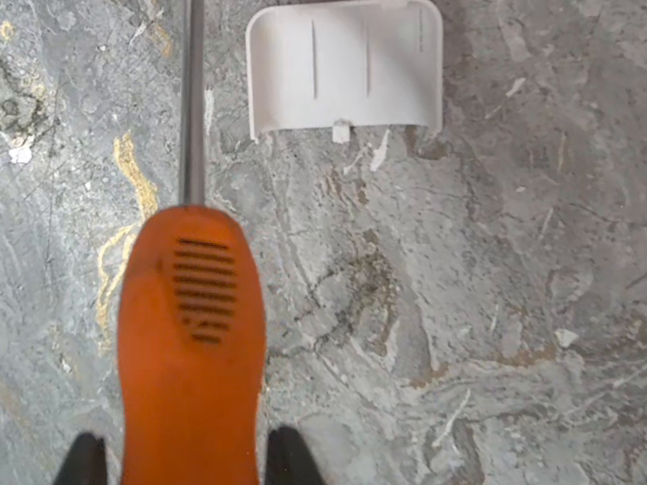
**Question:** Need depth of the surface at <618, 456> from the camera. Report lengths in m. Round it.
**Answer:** 0.24 meters.

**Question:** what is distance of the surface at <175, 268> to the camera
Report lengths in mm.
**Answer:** 93 millimeters.

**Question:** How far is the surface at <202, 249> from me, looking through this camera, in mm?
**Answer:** 96 millimeters.

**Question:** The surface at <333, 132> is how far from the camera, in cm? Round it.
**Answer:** 20 centimeters.

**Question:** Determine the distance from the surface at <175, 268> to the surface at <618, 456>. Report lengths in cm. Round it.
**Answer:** 20 centimeters.

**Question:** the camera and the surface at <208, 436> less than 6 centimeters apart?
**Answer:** No.

